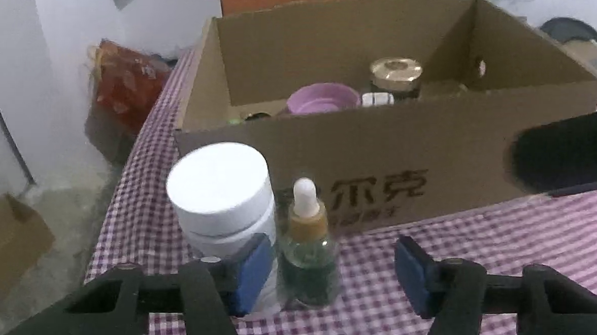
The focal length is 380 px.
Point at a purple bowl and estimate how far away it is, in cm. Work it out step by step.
Position in the image: (316, 98)
Edge pixels: (287, 101), (358, 93)
Size in the image = sqrt((358 - 287)**2 + (101 - 93)**2) = 71 px
Actual size ~ 7.1 cm
Distance = focal length * actual size / size in the image = 380 * 7.1 / 71 = 38.0 cm
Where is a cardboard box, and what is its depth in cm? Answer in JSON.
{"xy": [426, 157], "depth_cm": 23.6}
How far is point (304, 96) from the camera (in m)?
0.386
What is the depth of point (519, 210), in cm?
28.0
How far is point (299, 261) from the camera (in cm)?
19.1
